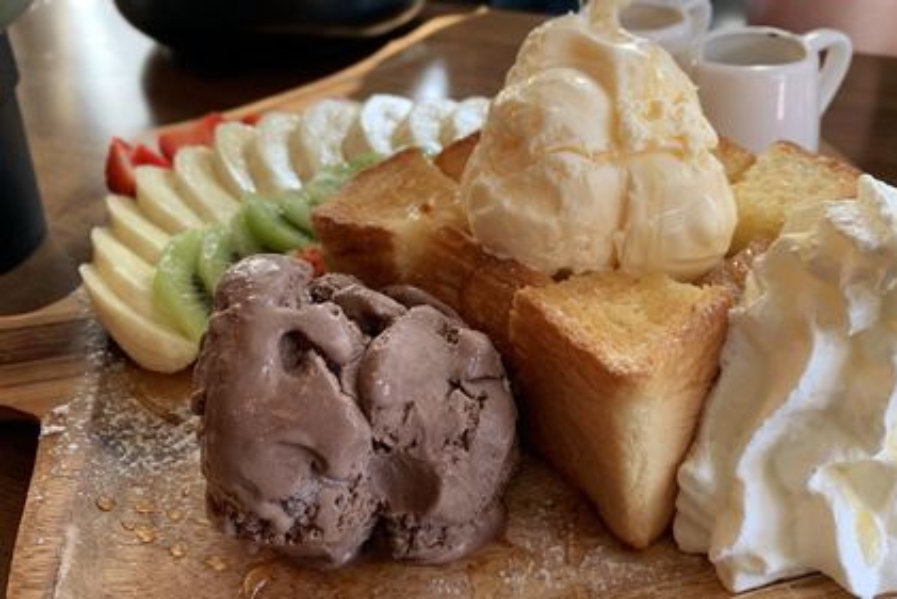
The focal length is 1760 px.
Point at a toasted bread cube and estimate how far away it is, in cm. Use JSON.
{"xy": [618, 386], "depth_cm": 44.5}
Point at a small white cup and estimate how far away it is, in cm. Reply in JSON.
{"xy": [768, 82], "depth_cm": 61.7}
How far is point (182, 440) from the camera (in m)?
0.506
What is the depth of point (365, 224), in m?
0.515
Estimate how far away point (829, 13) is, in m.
0.779
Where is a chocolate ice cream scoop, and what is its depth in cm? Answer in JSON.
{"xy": [350, 418], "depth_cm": 42.7}
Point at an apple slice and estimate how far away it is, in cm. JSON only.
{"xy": [137, 329], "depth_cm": 53.6}
